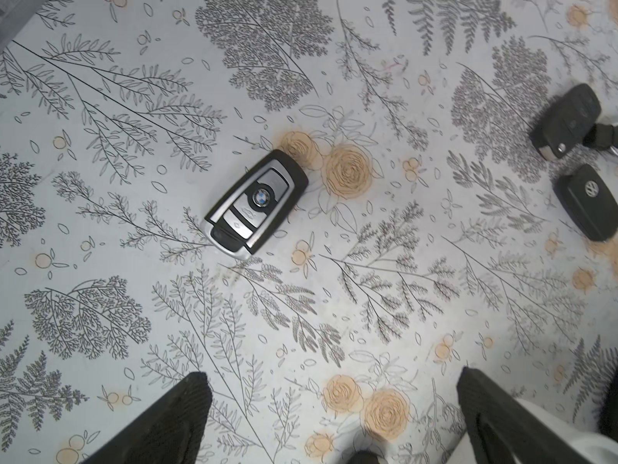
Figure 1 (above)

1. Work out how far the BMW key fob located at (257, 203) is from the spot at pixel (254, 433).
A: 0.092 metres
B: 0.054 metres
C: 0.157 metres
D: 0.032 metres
C
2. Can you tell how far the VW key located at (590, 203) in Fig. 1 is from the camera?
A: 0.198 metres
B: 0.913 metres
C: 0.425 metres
A
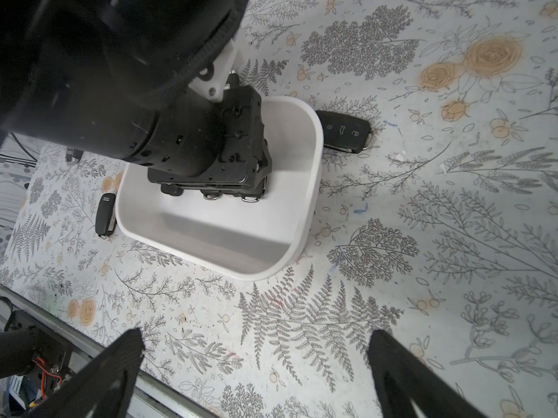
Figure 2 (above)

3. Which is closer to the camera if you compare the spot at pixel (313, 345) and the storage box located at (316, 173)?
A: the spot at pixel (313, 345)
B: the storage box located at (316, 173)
B
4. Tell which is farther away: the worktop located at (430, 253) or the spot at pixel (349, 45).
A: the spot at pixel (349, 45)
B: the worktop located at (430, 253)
A
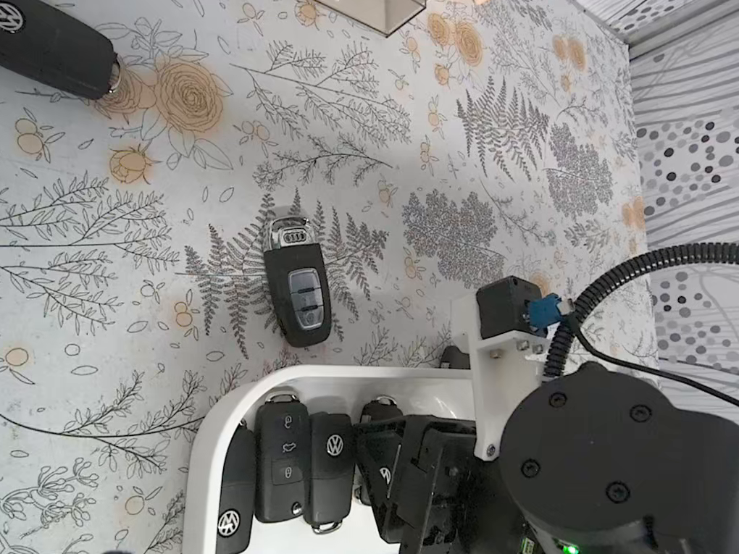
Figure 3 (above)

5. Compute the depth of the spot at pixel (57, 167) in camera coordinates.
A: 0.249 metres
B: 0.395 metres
A
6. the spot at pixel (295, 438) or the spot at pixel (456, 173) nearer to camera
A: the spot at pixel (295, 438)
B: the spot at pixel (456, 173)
A
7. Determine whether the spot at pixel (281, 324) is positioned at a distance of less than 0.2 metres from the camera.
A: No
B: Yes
A
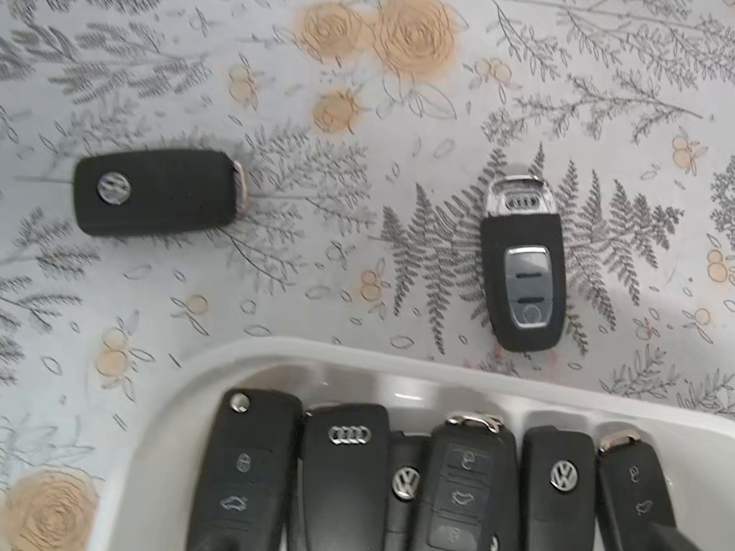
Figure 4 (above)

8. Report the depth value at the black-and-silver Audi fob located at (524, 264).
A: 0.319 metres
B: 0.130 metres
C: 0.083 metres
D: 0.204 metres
D
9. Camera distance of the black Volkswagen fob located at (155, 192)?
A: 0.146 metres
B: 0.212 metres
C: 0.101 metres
B
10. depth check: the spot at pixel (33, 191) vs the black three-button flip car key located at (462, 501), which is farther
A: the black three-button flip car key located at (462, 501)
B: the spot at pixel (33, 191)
B
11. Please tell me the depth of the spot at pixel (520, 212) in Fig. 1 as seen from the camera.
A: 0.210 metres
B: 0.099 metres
A
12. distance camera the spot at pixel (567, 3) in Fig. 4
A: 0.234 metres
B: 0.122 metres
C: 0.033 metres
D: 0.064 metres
A
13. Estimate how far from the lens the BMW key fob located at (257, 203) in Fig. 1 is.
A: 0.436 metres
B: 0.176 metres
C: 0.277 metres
B
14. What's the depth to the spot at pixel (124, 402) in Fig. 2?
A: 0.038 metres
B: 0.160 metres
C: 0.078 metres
C
